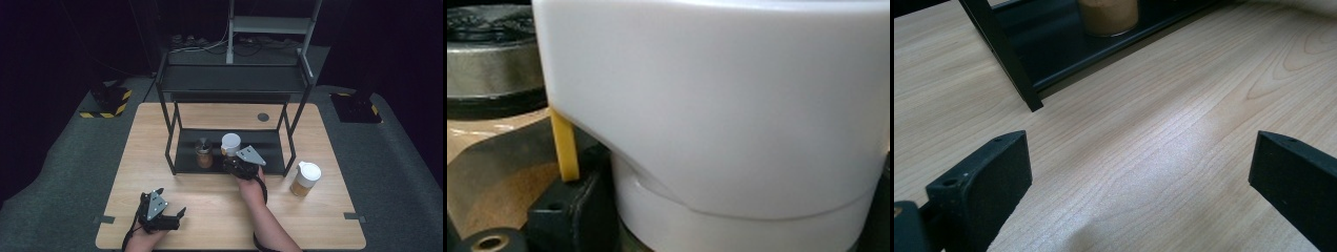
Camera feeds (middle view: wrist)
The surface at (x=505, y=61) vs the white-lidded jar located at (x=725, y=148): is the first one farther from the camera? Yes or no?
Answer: yes
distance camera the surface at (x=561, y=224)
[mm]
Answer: 66 millimetres
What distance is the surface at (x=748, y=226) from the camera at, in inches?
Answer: 2.3 inches
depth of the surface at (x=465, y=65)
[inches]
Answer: 3.5 inches
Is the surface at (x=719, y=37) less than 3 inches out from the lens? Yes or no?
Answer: yes
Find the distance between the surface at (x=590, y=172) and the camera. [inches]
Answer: 3.1 inches
